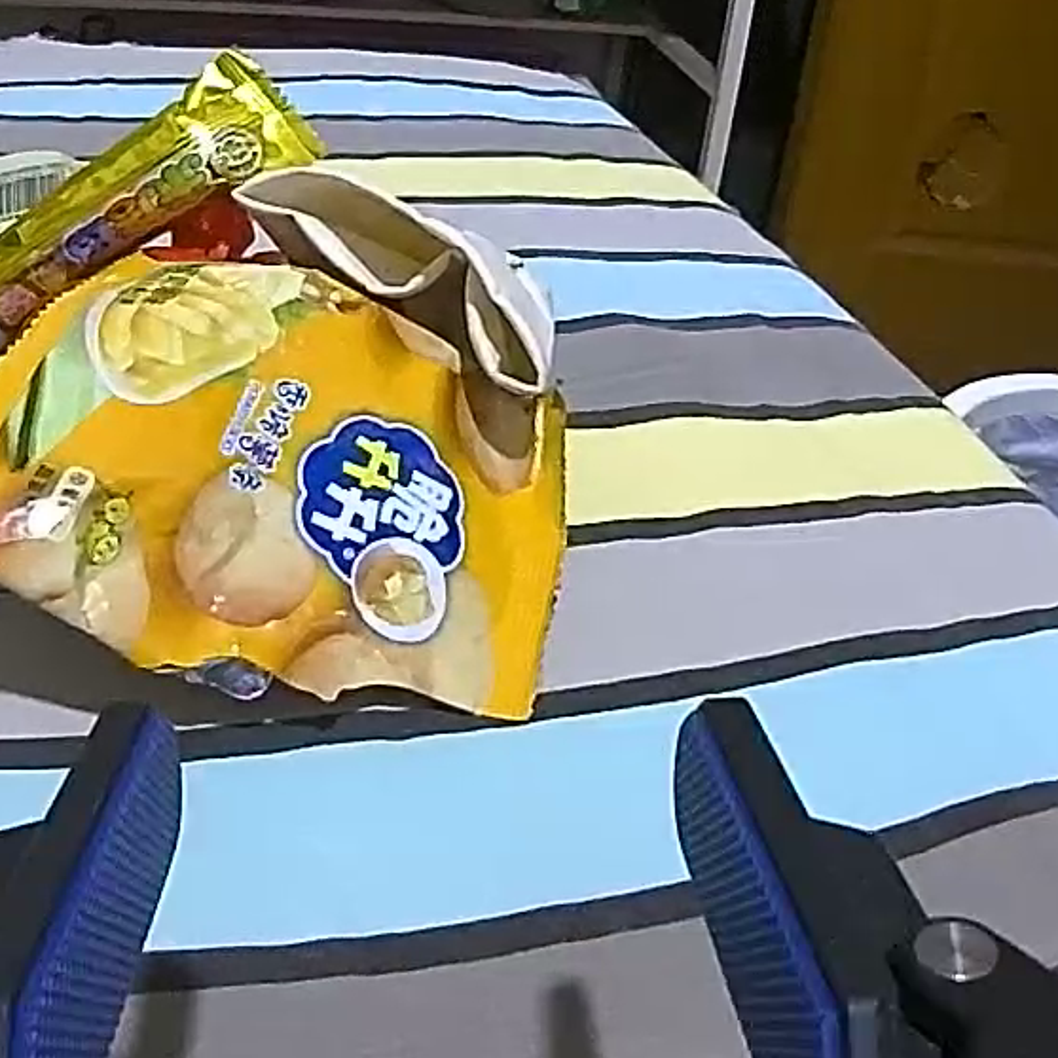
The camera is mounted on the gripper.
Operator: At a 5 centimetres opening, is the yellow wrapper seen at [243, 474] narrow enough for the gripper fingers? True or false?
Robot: false
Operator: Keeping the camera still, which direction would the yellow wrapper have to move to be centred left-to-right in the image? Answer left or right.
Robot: right
